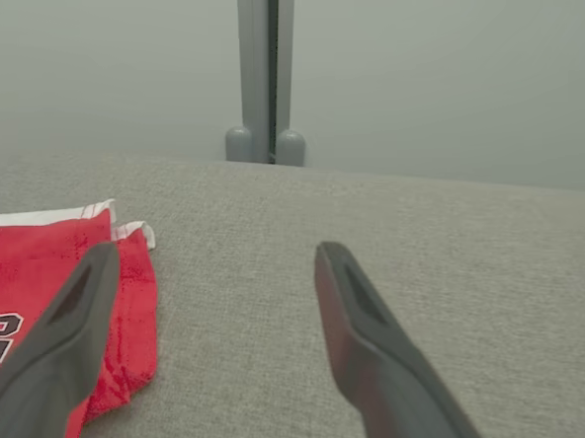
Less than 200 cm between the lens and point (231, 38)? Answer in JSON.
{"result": true}

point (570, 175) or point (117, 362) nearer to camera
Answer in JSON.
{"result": "point (117, 362)"}

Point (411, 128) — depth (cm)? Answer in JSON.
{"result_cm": 66.5}

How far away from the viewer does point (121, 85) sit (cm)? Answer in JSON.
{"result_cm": 67.4}

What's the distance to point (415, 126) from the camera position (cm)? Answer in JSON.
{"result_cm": 66.3}

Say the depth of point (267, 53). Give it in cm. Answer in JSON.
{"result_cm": 63.9}

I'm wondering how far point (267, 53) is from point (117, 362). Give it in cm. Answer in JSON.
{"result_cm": 53.1}

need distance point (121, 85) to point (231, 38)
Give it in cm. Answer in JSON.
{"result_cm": 18.1}

